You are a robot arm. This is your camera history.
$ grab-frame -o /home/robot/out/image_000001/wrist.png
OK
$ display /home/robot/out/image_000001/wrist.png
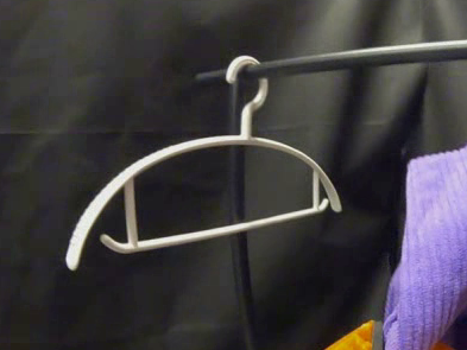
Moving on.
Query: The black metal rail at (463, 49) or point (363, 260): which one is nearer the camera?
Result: The black metal rail at (463, 49), I think.
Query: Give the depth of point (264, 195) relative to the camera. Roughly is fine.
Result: 27 inches from the camera.
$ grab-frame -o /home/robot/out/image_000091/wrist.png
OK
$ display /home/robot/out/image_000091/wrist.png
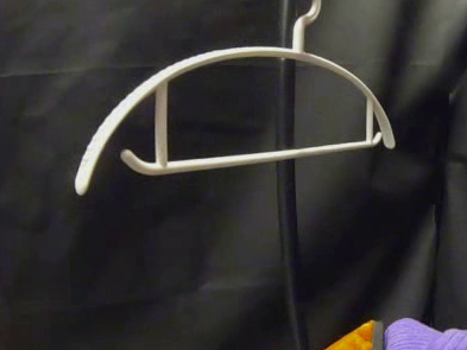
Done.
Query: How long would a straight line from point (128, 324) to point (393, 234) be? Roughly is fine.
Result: My estimate is 23 inches.
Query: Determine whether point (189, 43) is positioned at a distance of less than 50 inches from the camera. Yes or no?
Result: Yes
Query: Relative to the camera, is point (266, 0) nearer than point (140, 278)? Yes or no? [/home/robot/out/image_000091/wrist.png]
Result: Yes
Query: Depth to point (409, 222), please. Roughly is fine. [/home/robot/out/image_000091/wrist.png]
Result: Depth: 31 inches.
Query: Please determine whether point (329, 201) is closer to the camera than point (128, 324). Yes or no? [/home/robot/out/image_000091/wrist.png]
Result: No
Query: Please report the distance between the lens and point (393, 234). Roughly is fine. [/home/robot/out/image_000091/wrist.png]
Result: 30 inches or so.
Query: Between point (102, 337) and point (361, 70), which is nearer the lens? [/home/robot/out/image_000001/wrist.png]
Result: Point (102, 337) is in front.
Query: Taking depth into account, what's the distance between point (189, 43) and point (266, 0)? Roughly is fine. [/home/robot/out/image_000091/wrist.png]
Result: They're about 8 inches apart.
